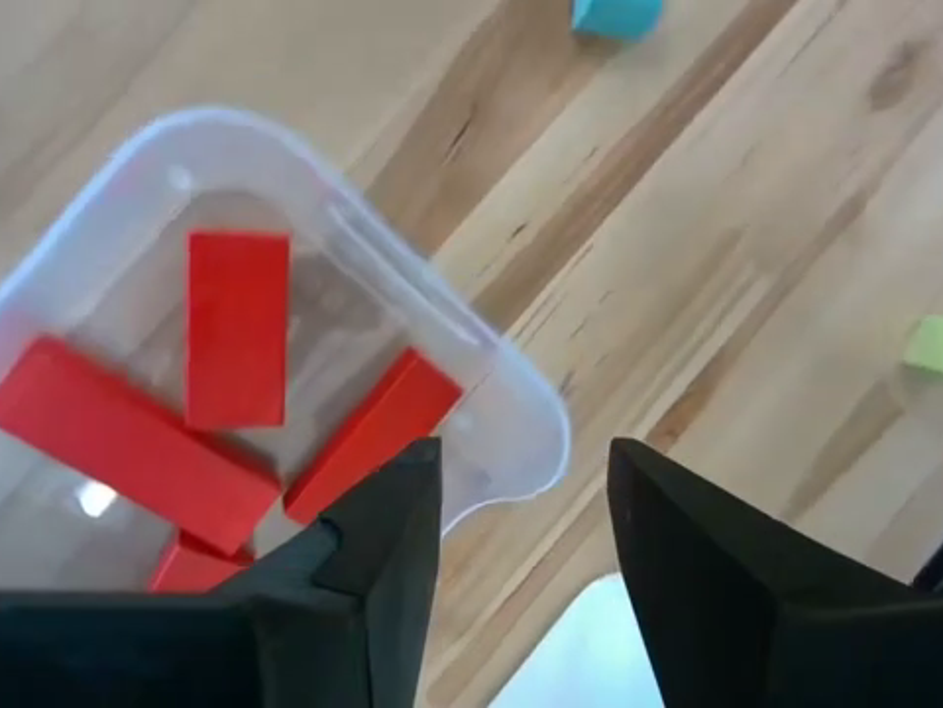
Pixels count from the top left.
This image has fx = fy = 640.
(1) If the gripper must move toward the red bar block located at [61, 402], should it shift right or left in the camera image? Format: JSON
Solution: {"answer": "left"}
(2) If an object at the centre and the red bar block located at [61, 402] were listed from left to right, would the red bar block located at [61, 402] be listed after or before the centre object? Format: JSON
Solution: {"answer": "before"}
